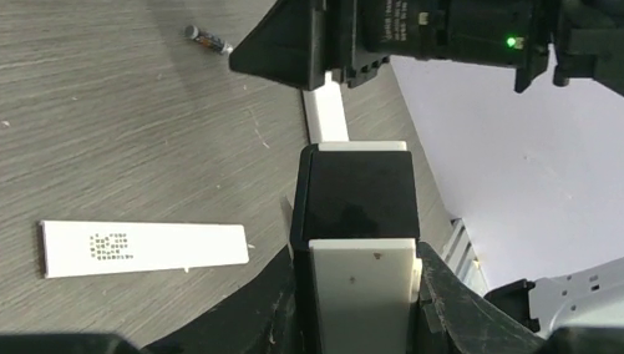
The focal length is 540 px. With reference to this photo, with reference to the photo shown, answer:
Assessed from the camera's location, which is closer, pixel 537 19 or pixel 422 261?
pixel 422 261

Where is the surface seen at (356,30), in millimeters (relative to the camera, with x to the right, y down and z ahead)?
(28, -91, 333)

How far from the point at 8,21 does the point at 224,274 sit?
0.197 metres

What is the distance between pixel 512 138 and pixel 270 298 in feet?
2.424

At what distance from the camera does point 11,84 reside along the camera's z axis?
29.3 centimetres

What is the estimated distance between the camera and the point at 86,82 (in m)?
0.331

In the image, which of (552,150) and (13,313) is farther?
(552,150)

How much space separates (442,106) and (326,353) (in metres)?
0.712

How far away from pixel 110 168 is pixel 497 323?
0.941 ft

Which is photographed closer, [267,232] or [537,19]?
[537,19]

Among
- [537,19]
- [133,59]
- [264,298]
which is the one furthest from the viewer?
[133,59]

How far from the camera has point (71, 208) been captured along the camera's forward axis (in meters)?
0.300

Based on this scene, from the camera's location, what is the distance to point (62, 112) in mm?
312

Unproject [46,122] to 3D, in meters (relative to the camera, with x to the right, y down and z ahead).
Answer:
(-0.141, -0.029, 0.303)

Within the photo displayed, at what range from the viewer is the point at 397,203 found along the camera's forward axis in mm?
107

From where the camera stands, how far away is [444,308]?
90 mm

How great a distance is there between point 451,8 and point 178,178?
20.7 cm

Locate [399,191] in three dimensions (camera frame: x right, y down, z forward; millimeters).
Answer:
(18, 3, 109)

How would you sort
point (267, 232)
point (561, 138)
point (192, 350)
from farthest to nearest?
1. point (561, 138)
2. point (267, 232)
3. point (192, 350)

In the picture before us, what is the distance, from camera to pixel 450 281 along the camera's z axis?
105mm

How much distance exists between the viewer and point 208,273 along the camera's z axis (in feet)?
1.208

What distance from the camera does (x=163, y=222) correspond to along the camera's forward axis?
34.9 centimetres
